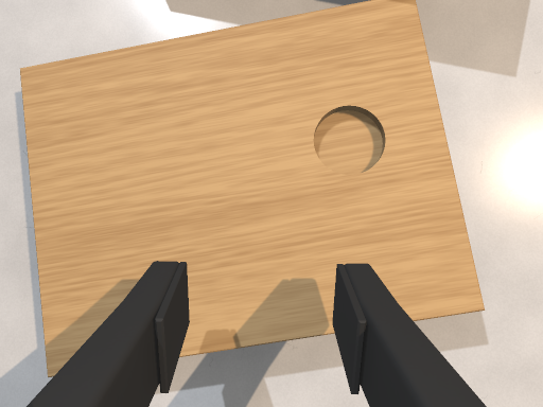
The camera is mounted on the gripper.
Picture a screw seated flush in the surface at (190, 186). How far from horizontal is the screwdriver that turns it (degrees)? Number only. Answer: 90
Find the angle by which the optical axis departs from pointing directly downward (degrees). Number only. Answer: 8
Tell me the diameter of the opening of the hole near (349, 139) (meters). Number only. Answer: 0.03
